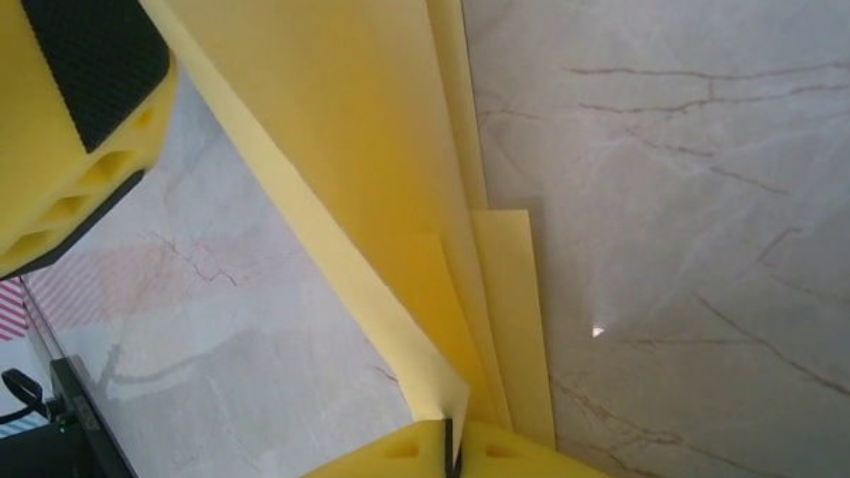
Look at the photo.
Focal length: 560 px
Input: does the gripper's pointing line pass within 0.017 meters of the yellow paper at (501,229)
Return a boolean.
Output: False
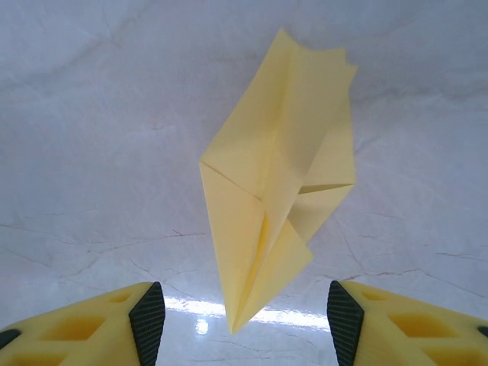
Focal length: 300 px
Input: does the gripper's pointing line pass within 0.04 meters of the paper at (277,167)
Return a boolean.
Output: True
